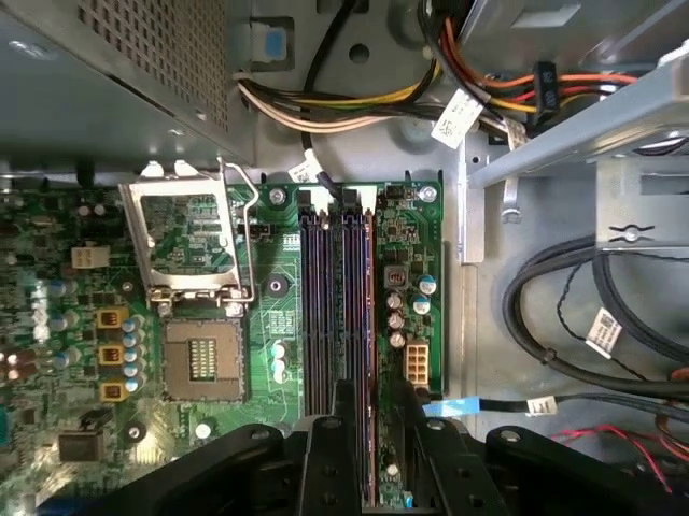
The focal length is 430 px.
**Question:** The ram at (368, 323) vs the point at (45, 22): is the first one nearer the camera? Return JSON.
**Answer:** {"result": false}

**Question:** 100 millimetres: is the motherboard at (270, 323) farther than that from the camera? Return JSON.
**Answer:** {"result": true}

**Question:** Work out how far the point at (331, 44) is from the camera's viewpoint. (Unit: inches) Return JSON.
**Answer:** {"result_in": 8.3}

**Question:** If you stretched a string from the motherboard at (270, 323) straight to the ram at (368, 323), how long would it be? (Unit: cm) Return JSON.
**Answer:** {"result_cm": 4.9}

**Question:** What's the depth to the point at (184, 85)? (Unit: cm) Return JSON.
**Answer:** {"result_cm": 13.1}

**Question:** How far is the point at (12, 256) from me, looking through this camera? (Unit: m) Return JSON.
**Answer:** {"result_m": 0.213}

